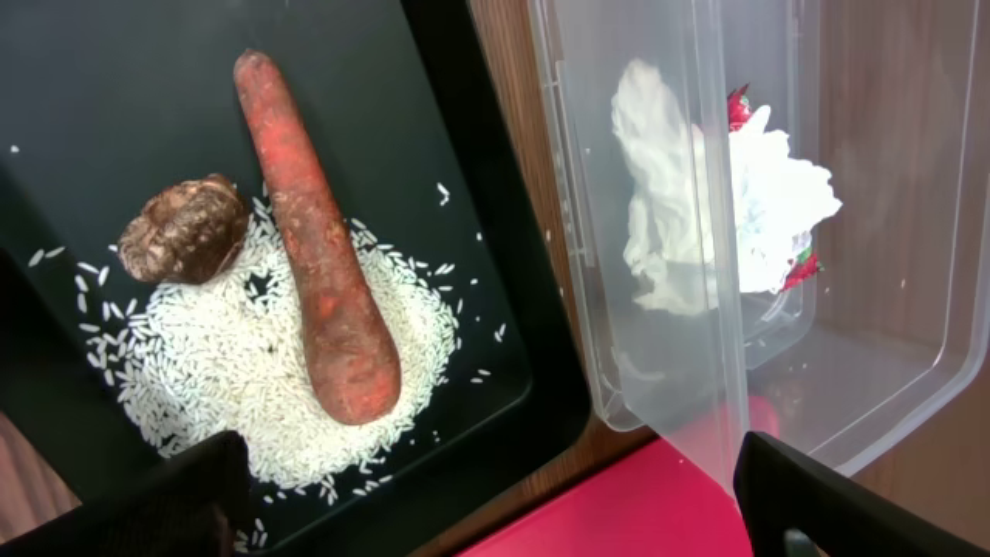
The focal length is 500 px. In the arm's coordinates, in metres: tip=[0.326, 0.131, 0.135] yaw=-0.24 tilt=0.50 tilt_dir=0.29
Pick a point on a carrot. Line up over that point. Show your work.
Carrot: at (351, 355)
Where the gripper would land: (369, 310)
Error right in the picture ≈ -0.009 m
Error up in the picture ≈ -0.015 m
Picture right, in the arm's axes = (cos(yaw), sin(yaw)) = (cos(-0.24), sin(-0.24)) = (0.971, -0.238)
Picture up, in the arm's axes = (-sin(yaw), cos(yaw)) = (0.238, 0.971)
Move = error right × picture right + error up × picture up = -0.009 × (0.971, -0.238) + (-0.015) × (0.238, 0.971) = (-0.012, -0.012) m
Target = tip + move = (0.326, 0.131) + (-0.012, -0.012) = (0.314, 0.119) m
Distance to move = √((-0.012)² + (-0.012)²) = 0.017 m
Already lined up (within 0.02 m)? 0.017 < 0.02, so yes
